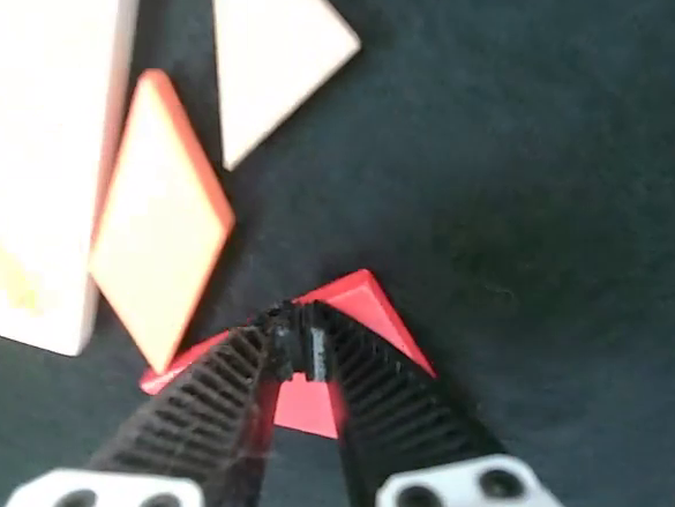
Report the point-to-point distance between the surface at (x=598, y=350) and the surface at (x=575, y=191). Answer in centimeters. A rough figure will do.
4 centimetres

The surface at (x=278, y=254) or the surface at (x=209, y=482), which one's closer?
The surface at (x=209, y=482)

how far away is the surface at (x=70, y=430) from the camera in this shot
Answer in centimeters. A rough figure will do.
15 centimetres

